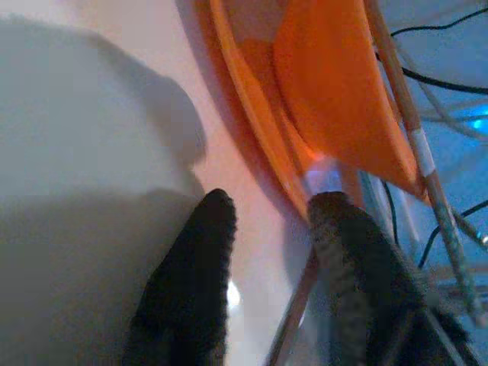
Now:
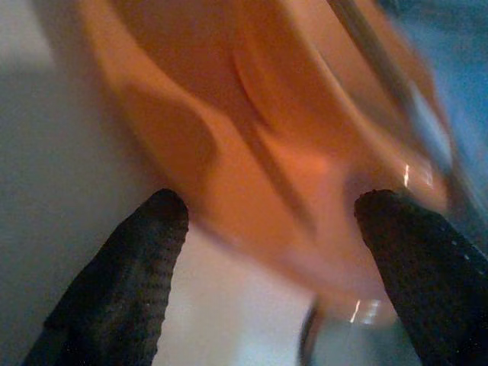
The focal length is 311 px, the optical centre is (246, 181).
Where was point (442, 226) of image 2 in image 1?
on the gripper
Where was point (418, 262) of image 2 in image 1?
on the gripper
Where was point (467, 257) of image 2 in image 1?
on the gripper
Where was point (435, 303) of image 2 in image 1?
on the gripper
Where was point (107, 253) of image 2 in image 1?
on the gripper
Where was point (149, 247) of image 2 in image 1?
on the gripper
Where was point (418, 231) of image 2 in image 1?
on the gripper
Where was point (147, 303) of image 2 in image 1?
on the gripper
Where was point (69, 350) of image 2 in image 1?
on the gripper
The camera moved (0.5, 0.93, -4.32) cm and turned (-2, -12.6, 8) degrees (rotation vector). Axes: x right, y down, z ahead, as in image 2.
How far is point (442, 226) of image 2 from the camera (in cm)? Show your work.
Same point in image 1: it moves with the camera, so can't triangulate
Depth by eye ≈ 7.4 cm
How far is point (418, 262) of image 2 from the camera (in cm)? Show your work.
Same point in image 1: it moves with the camera, so can't triangulate
Depth by eye ≈ 7.2 cm
